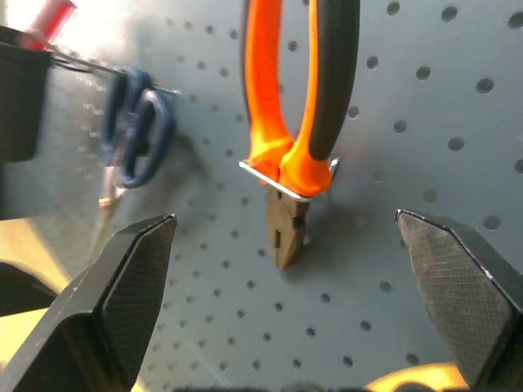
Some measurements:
Sanity check: how long is the blue handle at (153,116) really?
I'd put the blue handle at (153,116) at 7.0 cm.

Distance, the scissors at (140,126) to the blue handle at (153,116)?
Approximately 1.1 cm.

How far back from the lens is the blue handle at (153,116)?
Around 23.0 cm.

